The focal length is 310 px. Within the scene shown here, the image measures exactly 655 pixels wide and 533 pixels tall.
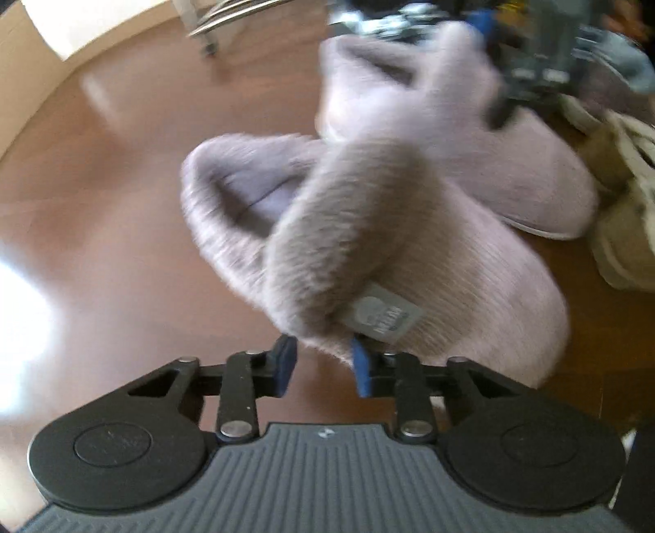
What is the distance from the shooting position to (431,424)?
6.2 centimetres

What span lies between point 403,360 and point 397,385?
1.4cm

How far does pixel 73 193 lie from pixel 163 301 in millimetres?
256

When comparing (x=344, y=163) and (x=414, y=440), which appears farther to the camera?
(x=344, y=163)

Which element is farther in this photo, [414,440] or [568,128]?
[568,128]

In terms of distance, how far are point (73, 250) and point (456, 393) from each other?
356mm

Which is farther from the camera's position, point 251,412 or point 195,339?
point 195,339

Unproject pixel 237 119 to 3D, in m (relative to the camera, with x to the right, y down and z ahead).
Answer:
(-0.092, -0.151, 0.274)

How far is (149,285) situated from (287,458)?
0.666ft

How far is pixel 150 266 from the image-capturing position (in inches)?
8.42

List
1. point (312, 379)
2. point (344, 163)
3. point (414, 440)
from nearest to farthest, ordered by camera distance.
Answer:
point (414, 440) → point (344, 163) → point (312, 379)

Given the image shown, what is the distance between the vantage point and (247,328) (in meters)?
0.185

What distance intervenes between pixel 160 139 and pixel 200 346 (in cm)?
24.6

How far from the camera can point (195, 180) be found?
0.136 m

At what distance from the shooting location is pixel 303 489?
0.151 feet

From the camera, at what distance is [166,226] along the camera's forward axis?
22.8cm

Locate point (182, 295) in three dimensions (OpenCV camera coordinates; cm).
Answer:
(-10.4, 2.1, 19.9)

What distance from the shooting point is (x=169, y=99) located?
321 millimetres

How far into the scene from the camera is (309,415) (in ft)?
0.538

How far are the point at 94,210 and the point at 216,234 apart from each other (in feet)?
0.806

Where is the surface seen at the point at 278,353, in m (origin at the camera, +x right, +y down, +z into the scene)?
(-0.018, 0.032, 0.106)

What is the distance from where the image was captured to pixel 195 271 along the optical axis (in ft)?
0.677

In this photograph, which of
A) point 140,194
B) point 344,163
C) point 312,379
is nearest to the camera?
point 344,163
